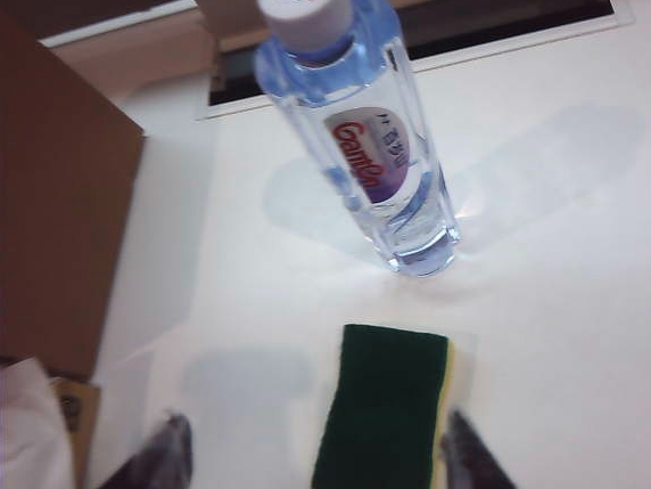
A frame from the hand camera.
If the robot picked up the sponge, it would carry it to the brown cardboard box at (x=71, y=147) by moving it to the left in the frame.
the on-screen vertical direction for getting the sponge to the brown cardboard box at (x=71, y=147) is up
